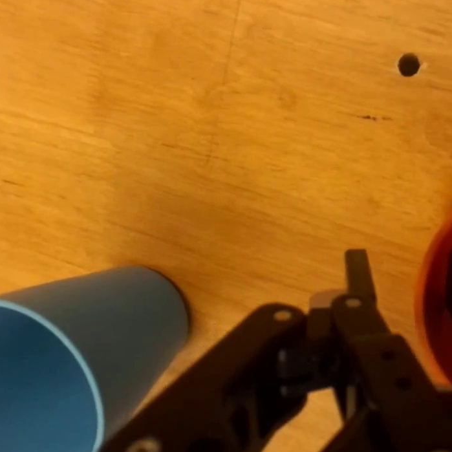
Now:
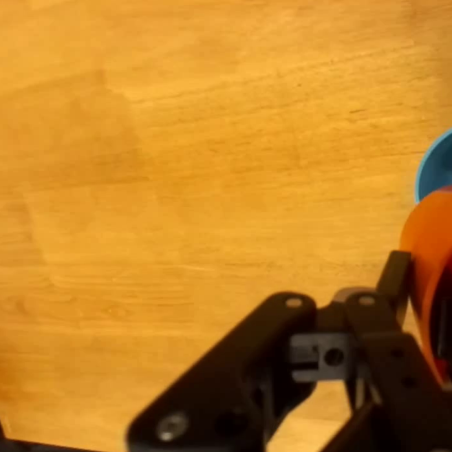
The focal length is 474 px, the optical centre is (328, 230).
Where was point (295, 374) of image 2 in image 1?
on the gripper
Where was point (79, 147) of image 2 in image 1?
out of view
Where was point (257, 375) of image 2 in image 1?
on the gripper
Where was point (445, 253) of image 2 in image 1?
moved
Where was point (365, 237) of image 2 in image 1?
out of view
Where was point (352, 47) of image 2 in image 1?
[20, 102]
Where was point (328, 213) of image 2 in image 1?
out of view
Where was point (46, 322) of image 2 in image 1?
out of view
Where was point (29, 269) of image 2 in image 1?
out of view
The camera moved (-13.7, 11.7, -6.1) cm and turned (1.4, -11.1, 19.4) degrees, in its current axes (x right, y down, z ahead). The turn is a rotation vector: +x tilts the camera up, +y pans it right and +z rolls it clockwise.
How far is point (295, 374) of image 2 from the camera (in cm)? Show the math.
Same point in image 1: it moves with the camera, so can't triangulate
Estimated depth: about 9.9 cm
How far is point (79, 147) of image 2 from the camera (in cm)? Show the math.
Same point in image 1: out of view, so can't triangulate
Estimated depth: about 43.4 cm
